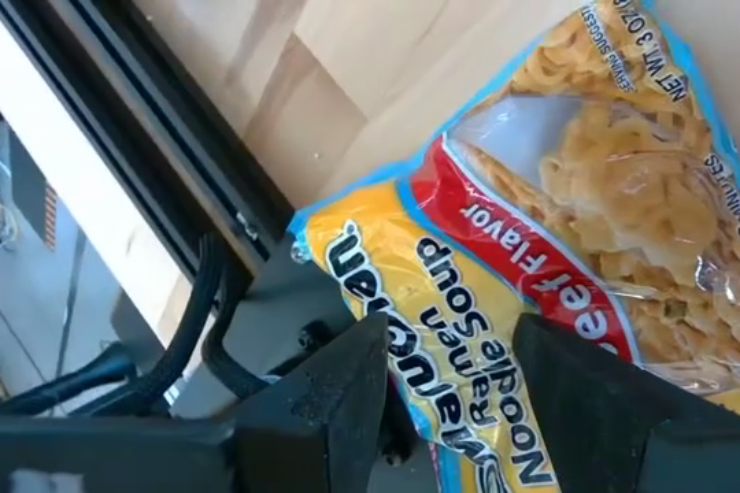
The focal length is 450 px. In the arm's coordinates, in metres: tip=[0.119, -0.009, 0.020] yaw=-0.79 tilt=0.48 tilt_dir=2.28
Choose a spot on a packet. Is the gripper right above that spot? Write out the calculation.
Packet: pixel (572, 211)
Spot straight below the gripper: (454, 328)
Gap right in the picture: about 0.024 m
Gap up in the picture: about 0.030 m
Picture right, in the arm's axes = (cos(yaw), sin(yaw)) = (cos(-0.79), sin(-0.79)) = (0.704, -0.710)
Picture up, in the arm's axes = (-sin(yaw), cos(yaw)) = (0.710, 0.704)
Move = gap right * picture right + gap up * picture up = 0.024 * (0.704, -0.710) + 0.030 * (0.710, 0.704) = (0.038, 0.004) m
Goal = tip + move = (0.119, -0.009) + (0.038, 0.004) = (0.157, -0.005) m
Length of the move = sqrt(0.038^2 + 0.004^2) = 0.038 m
Lined up (within 0.02 m)? 0.038 >= 0.02, so no
